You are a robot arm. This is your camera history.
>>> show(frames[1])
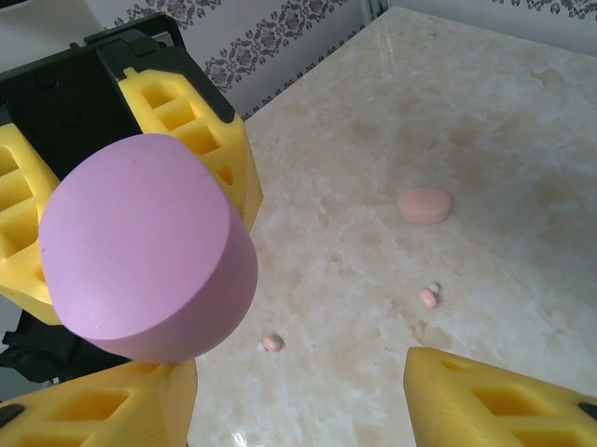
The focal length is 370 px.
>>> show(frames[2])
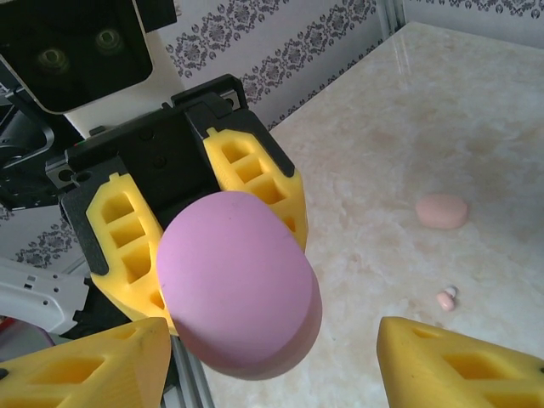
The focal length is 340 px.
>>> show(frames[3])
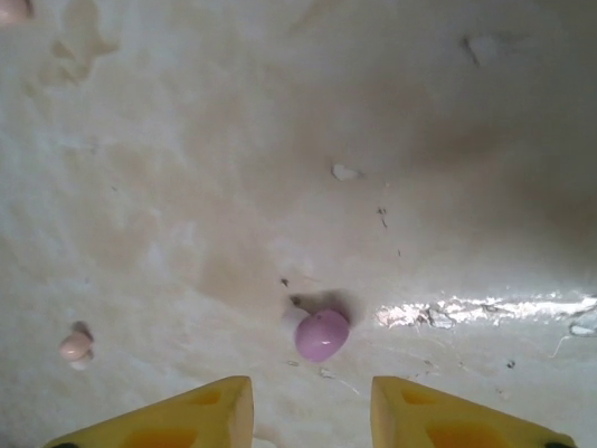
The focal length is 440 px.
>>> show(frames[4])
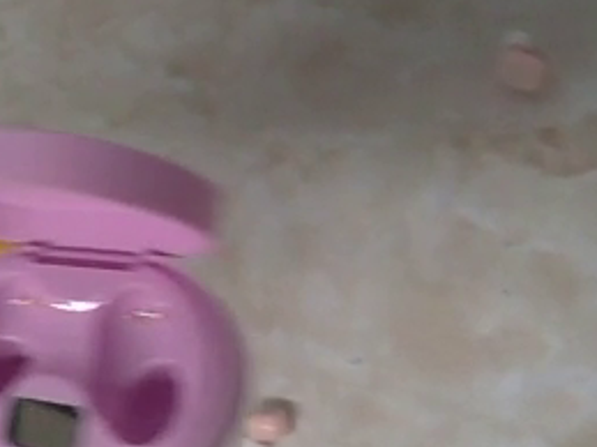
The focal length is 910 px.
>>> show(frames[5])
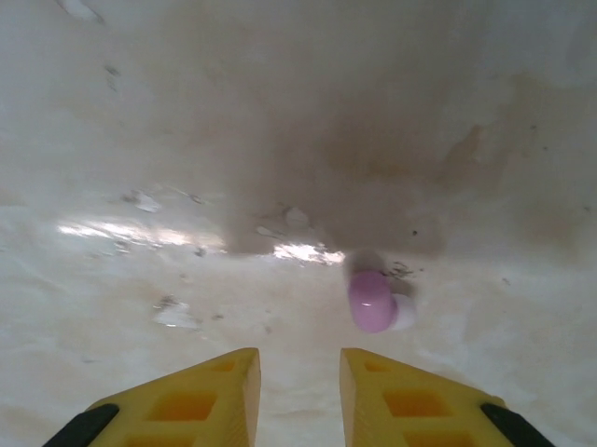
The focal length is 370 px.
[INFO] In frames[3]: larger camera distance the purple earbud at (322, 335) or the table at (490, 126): the purple earbud
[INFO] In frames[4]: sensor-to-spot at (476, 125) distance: 39.0cm
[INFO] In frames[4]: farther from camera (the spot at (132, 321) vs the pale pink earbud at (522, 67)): the pale pink earbud at (522, 67)
